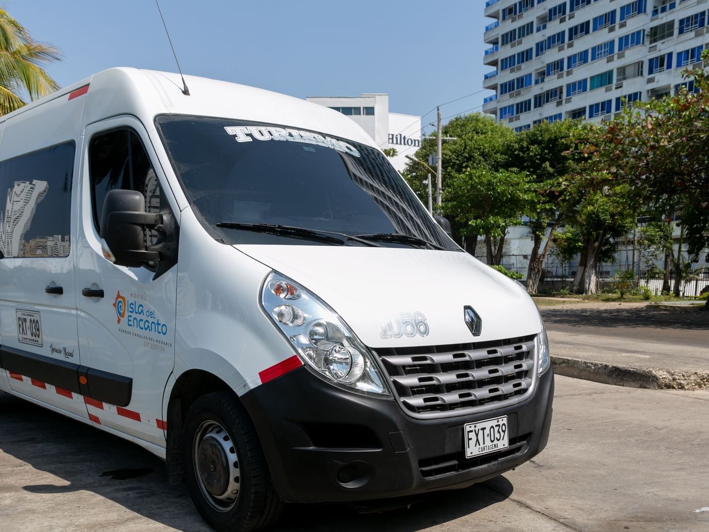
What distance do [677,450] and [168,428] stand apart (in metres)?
3.44

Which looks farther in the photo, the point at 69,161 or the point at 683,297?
the point at 683,297

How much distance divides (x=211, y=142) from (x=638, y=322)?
15900 mm

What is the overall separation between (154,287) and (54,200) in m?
1.63

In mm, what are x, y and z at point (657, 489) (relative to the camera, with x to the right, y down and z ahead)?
(1741, 1283, 4103)

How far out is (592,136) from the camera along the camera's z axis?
60.2 feet

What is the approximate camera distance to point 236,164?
159 inches

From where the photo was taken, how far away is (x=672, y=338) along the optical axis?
1395 cm

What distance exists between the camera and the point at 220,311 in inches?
131

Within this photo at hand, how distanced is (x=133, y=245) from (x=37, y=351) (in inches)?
72.0

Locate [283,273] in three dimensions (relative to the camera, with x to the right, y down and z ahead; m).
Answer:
(-0.32, 0.04, 3.25)

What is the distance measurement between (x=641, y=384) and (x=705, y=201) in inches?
497

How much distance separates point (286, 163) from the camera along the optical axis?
4246 millimetres

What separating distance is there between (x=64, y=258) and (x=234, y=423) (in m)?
2.04

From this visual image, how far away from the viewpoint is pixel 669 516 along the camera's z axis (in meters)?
3.65

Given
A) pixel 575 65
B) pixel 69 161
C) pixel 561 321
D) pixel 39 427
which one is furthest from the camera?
pixel 575 65

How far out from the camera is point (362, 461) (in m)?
3.06

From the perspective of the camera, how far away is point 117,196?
141 inches

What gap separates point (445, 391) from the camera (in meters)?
3.22

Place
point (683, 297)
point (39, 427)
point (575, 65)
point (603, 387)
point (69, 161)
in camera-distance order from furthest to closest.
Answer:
point (575, 65), point (683, 297), point (603, 387), point (39, 427), point (69, 161)

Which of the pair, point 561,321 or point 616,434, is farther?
point 561,321

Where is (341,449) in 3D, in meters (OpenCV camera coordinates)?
(-0.05, 0.78, 3.05)
